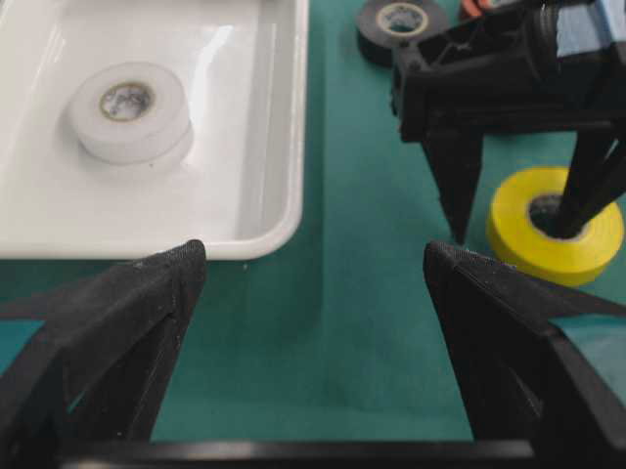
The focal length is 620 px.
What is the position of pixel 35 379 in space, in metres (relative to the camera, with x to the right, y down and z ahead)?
(-0.038, 0.021, 0.088)

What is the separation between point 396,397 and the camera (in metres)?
0.323

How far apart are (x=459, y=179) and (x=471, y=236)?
0.084 m

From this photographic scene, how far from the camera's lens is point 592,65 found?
0.235 metres

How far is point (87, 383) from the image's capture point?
0.098 m

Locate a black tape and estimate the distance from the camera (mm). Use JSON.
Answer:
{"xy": [396, 27], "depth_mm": 466}

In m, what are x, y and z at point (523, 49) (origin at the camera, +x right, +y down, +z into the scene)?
(0.085, -0.070, 0.240)

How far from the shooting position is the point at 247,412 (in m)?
0.320

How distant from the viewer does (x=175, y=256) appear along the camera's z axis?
0.473ft

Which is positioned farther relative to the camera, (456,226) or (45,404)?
(456,226)

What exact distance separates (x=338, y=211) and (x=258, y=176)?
59 mm

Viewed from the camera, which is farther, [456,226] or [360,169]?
[360,169]

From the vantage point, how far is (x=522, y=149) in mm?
412

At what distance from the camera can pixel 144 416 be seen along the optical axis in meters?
0.127

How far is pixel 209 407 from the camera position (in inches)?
12.68

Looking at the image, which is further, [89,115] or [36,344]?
[89,115]

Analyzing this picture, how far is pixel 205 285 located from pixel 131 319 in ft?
0.815

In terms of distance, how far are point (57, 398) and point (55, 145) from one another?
0.368 metres
